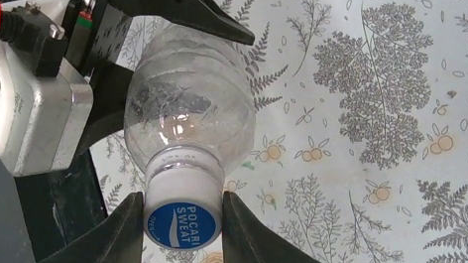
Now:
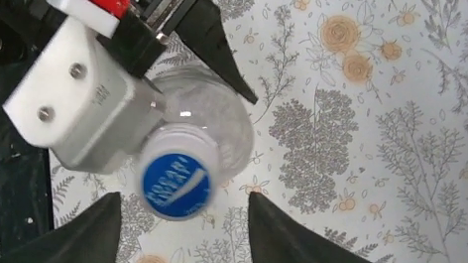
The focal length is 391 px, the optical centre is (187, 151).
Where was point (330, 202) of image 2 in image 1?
[417, 147]
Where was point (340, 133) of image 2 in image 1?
[408, 55]
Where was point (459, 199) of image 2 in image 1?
out of view
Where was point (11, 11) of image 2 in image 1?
moved
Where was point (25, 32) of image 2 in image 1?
moved
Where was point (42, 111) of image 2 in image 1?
moved
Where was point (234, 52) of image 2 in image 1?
[251, 1]
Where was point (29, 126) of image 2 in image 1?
moved
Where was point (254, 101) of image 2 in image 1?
[243, 40]
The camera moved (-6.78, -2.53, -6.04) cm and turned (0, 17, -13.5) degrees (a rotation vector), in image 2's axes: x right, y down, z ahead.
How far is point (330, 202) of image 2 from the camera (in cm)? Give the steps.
In image 1: (417, 147)
Lens distortion: small
With the camera's turn undone = (417, 147) rotated by (0, -17, 13.5) degrees = (277, 183)
Shift in x = 277 - 330 = -53 px
Pixels from centre = 277 - 187 = 90 px
Depth = (focal length * move right - pixels from centre * move ahead) / shift = (391 * (-6.78) - 90 * (-6.04)) / (-53) = (-2650.98 - (-543.6)) / (-53) = -2107.38 / (-53) = 39.8 cm
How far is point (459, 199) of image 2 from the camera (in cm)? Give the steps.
In image 1: out of view, so can't triangulate
Depth ~ 38.6 cm
